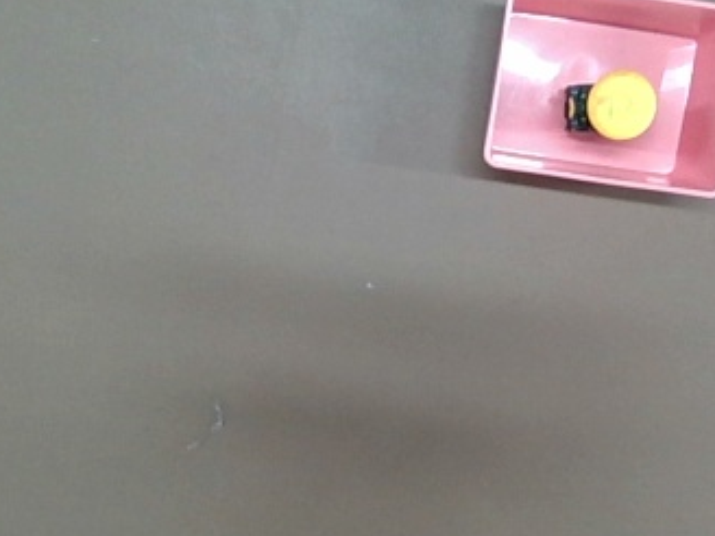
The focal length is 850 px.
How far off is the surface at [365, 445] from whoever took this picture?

Around 58.8 cm

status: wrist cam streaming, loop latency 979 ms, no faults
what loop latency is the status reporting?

The reported loop latency is 979 ms.

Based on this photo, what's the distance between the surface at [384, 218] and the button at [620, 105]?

Around 17.7 cm

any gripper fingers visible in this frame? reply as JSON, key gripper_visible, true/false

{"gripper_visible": false}

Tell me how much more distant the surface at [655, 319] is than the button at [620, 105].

Around 12.0 cm

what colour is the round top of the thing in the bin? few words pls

yellow

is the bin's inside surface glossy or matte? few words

glossy, with bright reflections

